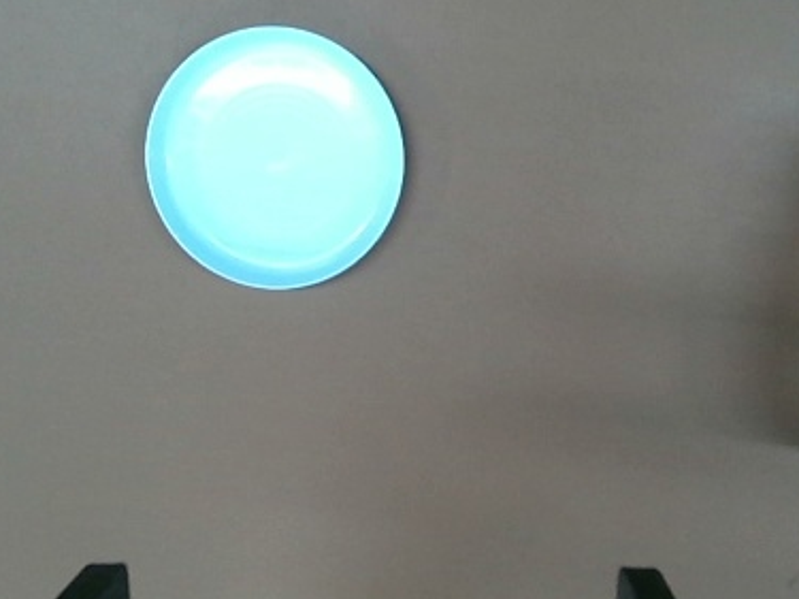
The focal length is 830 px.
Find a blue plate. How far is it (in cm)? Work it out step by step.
Position in the image: (273, 131)
Edge pixels: (260, 29), (289, 288)
Apparent span = √((289 - 260)² + (288 - 29)²) = 261 px
True span ≈ 18.4 cm
Depth = focal length × true span / apparent span = 830 × 18.4 / 261 = 58.5 cm
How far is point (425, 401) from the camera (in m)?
0.640
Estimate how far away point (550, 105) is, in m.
0.599
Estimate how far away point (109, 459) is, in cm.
65.1
